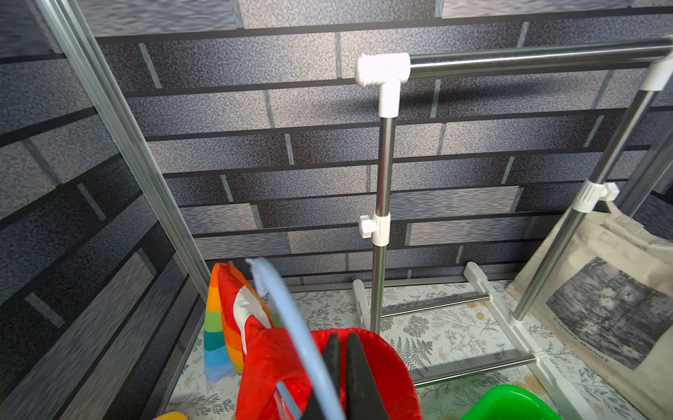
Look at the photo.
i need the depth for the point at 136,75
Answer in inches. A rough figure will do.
17
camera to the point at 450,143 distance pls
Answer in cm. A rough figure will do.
56
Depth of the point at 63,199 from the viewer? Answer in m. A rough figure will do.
0.38
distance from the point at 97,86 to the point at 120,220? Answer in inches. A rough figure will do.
9
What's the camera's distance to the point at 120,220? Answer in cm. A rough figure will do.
48
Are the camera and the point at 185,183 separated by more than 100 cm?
No.
